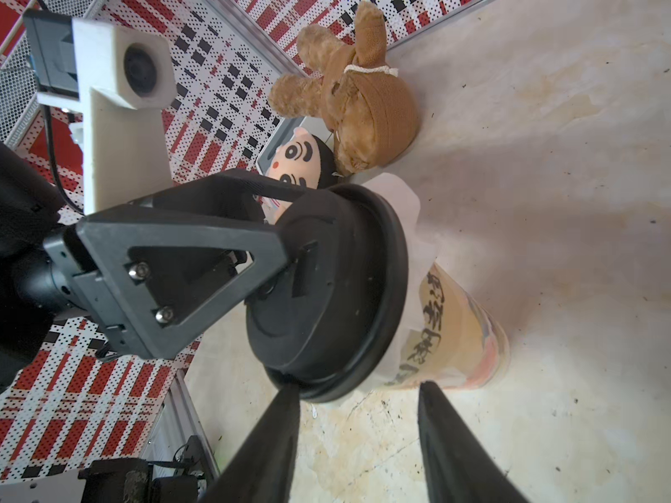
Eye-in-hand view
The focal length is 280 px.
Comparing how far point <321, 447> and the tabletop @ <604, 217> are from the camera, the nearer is the tabletop @ <604, 217>.
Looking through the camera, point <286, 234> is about 126 millimeters away.
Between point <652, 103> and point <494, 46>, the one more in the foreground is point <652, 103>.
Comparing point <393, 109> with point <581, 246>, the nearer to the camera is point <581, 246>.
